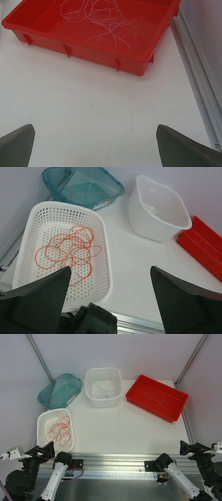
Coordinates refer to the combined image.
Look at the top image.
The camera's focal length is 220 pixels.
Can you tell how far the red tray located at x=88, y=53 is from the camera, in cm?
53.6
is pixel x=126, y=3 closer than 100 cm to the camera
yes
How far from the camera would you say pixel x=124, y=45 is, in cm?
58.5
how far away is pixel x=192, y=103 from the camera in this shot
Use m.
0.469
